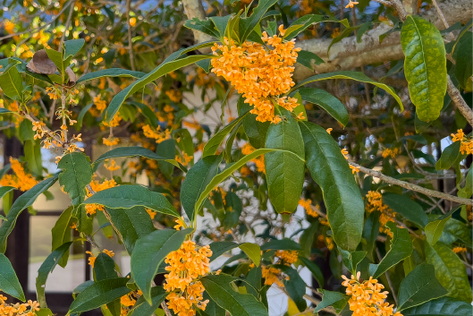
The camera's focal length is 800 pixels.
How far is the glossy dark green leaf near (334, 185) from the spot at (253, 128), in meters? Close to 0.097 meters.
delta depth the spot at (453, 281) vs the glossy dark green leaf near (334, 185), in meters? The gap is 0.180 meters.
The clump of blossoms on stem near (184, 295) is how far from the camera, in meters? The depth is 0.622 meters.
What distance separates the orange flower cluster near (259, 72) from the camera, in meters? Approximately 0.572 meters.
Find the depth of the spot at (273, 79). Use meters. The depth is 0.575 meters.
